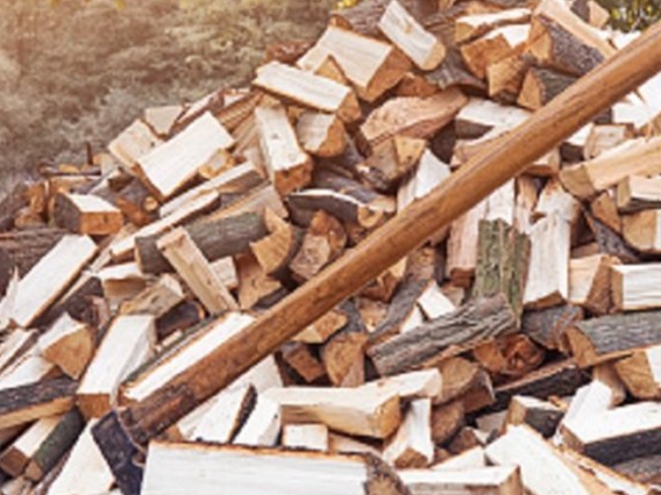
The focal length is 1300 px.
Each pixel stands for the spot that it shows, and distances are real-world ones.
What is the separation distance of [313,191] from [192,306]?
607 millimetres

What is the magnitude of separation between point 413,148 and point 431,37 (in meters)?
0.53

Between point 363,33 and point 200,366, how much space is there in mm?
3492

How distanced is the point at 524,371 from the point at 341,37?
154cm

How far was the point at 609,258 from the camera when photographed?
4.39 metres

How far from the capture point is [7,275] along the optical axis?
5.40 m

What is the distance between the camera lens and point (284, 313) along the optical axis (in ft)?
6.14

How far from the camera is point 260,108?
17.0ft

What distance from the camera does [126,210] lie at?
5251 millimetres

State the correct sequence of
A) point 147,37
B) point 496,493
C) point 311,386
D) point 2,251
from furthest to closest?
point 147,37, point 2,251, point 311,386, point 496,493

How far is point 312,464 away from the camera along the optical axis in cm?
170

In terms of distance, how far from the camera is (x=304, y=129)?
5.03 metres

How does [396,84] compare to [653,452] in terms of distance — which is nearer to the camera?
[653,452]

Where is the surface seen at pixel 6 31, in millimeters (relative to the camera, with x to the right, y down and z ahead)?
(-5717, -3803, 23399)

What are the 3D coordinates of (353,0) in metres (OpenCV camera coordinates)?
(0.18, -1.96, 10.40)

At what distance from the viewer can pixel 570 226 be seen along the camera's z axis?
464 centimetres

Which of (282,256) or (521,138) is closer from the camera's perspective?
(521,138)

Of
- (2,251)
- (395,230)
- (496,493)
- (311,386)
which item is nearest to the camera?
(395,230)

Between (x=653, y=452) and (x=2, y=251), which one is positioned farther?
(x=2, y=251)

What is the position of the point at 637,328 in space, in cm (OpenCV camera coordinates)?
(102, 27, 428)

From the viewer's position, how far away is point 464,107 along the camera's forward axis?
16.4 feet

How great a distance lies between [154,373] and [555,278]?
55.8 inches

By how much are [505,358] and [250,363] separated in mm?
2738
